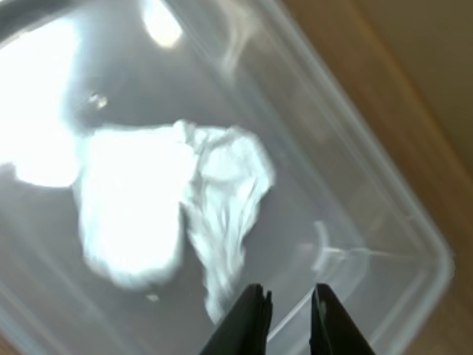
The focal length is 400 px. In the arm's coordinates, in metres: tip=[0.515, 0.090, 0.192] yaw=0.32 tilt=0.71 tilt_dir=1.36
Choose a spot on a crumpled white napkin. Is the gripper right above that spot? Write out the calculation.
Crumpled white napkin: pixel (179, 206)
Going straight down, the gripper lands at: (174, 246)
Error right in the picture ≈ 0.002 m
Error up in the picture ≈ 0.028 m
Picture right, in the arm's axes = (cos(yaw), sin(yaw)) = (cos(0.32), sin(0.32)) = (0.949, 0.315)
Picture up, in the arm's axes = (-sin(yaw), cos(yaw)) = (-0.315, 0.949)
Move = error right × picture right + error up × picture up = 0.002 × (0.949, 0.315) + 0.028 × (-0.315, 0.949) = (-0.007, 0.027) m
Goal = tip + move = (0.515, 0.090) + (-0.007, 0.027) = (0.508, 0.117) m
Length of the move = √((-0.007)² + 0.027²) = 0.028 m
Lined up (within 0.02 m)? 0.028 ≥ 0.02, so no
